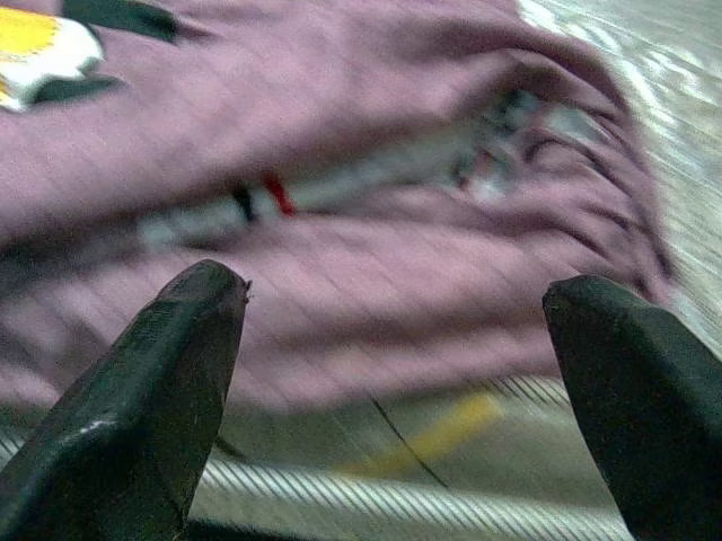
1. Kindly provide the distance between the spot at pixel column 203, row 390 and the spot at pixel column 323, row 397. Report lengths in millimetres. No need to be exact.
99 mm.
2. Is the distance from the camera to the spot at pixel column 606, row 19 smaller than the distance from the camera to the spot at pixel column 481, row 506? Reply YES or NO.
NO.
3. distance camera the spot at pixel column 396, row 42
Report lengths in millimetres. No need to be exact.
205 mm.
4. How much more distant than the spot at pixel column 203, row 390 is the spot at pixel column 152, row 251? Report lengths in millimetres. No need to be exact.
95 mm.
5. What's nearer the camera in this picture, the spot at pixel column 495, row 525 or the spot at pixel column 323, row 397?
The spot at pixel column 323, row 397.
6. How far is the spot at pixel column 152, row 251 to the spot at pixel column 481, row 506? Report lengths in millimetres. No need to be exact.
181 mm.
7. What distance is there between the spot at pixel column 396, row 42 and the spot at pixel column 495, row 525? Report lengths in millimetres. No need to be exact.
228 mm.
